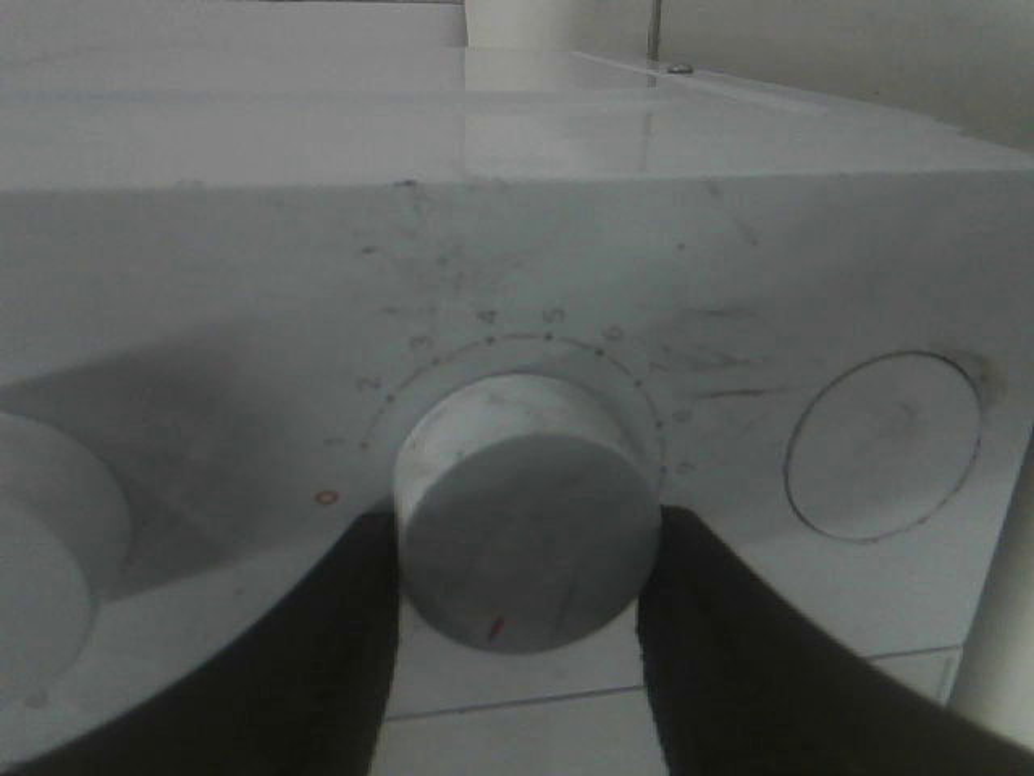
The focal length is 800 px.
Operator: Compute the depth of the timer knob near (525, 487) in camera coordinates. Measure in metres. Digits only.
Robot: 0.105
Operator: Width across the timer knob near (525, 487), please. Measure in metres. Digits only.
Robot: 0.035
